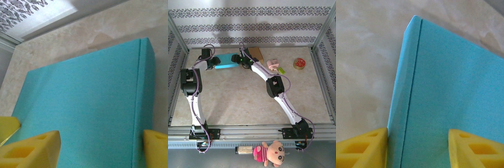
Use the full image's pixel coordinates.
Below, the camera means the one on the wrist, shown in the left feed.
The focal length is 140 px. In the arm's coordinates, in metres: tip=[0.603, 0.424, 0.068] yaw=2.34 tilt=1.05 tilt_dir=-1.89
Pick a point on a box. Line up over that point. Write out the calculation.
Box: pixel (85, 105)
Where the gripper would land: (109, 138)
Gap right in the picture ≈ -0.026 m
Gap up in the picture ≈ 0.029 m
Picture right, in the arm's axes = (cos(yaw), sin(yaw)) = (cos(2.34), sin(2.34)) = (-0.696, 0.718)
Picture up, in the arm's axes = (-sin(yaw), cos(yaw)) = (-0.718, -0.696)
Move = gap right * picture right + gap up * picture up = -0.026 * (-0.696, 0.718) + 0.029 * (-0.718, -0.696) = (-0.003, -0.039) m
Goal = tip + move = (0.603, 0.424) + (-0.003, -0.039) = (0.600, 0.385) m
Distance to move = sqrt((-0.003)^2 + (-0.039)^2) = 0.039 m
Lined up to begin with (within 0.02 m)? 0.039 >= 0.02, so no
